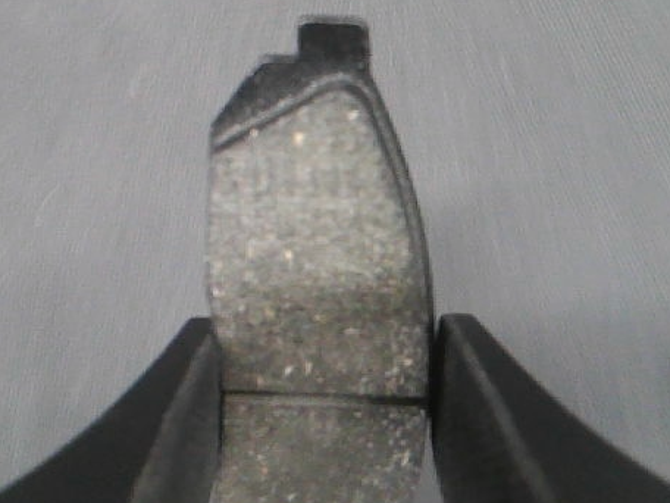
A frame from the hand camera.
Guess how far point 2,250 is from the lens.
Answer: about 26.5 cm
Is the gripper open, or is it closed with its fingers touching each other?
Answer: Open, with its fingers apart.
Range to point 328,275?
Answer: about 11.6 cm
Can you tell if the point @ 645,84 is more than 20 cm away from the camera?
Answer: yes
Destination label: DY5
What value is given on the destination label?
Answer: The destination label gives the value DY5.
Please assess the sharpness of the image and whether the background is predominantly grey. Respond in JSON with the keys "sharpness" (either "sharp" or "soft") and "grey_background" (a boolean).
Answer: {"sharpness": "soft", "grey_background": true}
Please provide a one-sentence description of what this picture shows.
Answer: A speckled grey-brown object with a dark, angled edge and a small dark tab at its top lies between two black gripper fingers, against a plain grey surface.
